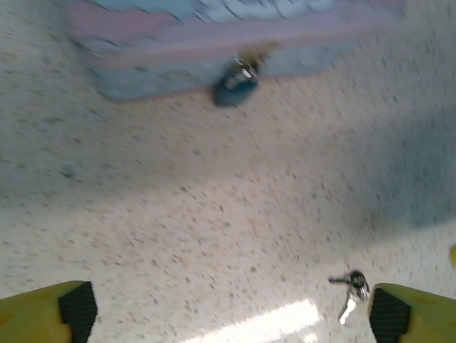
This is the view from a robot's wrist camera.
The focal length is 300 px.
I'm teleoperating. How do I nudge the gripper in its own frame to get to the padlock seen at (237, 78)? Don't use digits.
right: zero centimetres; up: five centimetres; forward: twelve centimetres
What forward distance along the gripper's axis separates the fingertips from the pale blue tin seen at (171, 47)? Don't use digits.
eight centimetres
From the wrist camera view, is the pale blue tin seen at (171, 47) on the gripper's left side? (Y/N)
Y
How much should the hand move up or down, in its own frame, to line up with the pale blue tin seen at (171, 47)? Don't use digits.
up: seven centimetres
